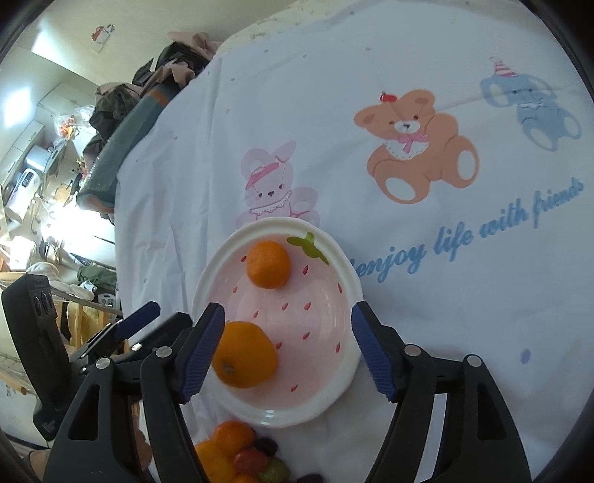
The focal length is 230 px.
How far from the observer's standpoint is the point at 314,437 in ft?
0.478

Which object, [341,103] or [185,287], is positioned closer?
[341,103]

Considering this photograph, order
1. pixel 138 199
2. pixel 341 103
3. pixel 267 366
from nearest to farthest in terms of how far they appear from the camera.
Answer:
1. pixel 267 366
2. pixel 341 103
3. pixel 138 199

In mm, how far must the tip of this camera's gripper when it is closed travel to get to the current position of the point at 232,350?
81

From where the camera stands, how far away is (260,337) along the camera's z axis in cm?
18.5

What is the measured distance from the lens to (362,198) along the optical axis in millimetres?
187

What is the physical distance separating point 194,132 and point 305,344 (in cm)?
44.6

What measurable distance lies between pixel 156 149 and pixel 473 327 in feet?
1.994

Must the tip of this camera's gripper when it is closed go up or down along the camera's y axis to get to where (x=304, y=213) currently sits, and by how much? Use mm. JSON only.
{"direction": "up", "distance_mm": 69}

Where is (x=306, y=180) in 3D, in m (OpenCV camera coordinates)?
(0.019, -0.069, 0.232)

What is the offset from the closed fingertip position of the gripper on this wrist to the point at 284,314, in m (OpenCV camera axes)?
(-0.005, 0.027, 0.082)

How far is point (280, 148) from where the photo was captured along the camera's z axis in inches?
10.62

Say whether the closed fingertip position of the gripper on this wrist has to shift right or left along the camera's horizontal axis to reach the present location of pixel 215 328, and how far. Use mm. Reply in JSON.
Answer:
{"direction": "left", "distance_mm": 35}

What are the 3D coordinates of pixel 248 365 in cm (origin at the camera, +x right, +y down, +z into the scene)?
(-3.3, 9.9, 17.1)

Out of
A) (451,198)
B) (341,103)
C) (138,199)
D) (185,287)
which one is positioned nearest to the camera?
(451,198)

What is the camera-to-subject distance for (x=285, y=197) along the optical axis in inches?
9.61

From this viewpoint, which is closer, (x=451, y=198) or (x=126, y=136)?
(x=451, y=198)

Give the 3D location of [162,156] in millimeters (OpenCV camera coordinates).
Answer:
(-283, -206, 432)

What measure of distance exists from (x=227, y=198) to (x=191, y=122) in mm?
289

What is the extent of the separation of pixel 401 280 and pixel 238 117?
1.154 ft

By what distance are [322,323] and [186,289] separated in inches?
7.90

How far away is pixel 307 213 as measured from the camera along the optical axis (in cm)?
22.0

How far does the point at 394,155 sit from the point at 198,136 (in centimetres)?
37.3

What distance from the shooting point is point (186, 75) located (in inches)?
23.25

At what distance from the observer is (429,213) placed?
0.490 feet

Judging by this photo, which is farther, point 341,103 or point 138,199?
point 138,199

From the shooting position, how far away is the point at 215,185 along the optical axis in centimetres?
31.8
